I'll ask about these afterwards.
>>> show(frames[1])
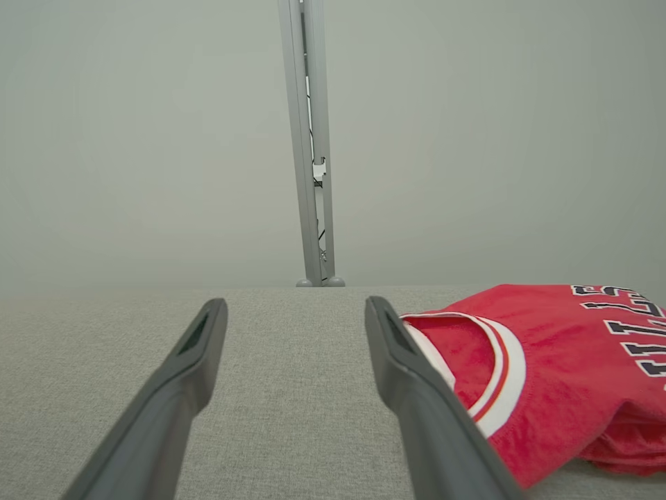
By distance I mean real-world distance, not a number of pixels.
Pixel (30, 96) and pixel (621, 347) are 38.1 inches apart.
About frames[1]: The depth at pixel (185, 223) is 28.5 inches.
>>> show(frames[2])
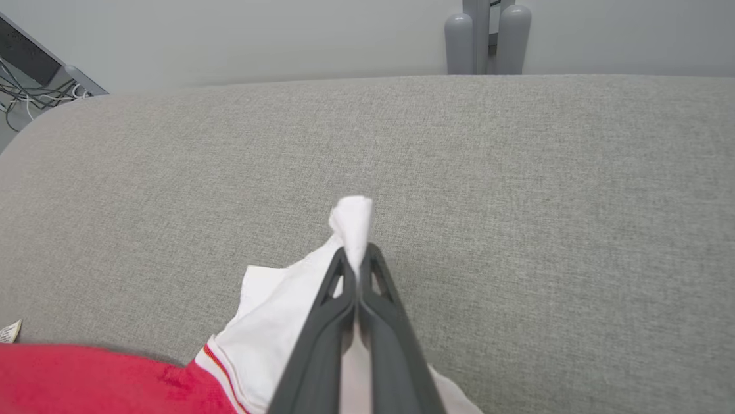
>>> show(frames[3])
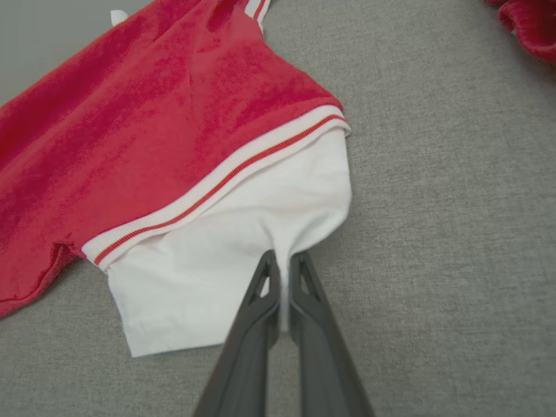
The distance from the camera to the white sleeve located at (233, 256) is 4.6 inches.
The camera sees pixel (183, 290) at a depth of 5.2 inches.
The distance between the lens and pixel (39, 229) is 7.3 inches.
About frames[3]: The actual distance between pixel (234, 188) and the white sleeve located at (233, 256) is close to 1.8 inches.
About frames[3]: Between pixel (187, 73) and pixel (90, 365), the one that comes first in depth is pixel (90, 365).
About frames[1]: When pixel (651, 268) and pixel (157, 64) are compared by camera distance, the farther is pixel (651, 268).
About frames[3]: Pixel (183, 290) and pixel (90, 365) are 2.9 inches apart.
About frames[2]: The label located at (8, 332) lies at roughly 9.4 inches from the camera.
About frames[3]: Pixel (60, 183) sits 7.7 inches from the camera.
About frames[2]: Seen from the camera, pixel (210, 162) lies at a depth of 11.1 inches.
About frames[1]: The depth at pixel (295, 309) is 15.9 inches.
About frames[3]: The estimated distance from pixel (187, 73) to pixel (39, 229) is 5.5 inches.
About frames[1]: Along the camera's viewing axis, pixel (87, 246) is 29.4 inches out.
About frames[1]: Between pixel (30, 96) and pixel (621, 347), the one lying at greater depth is pixel (30, 96).
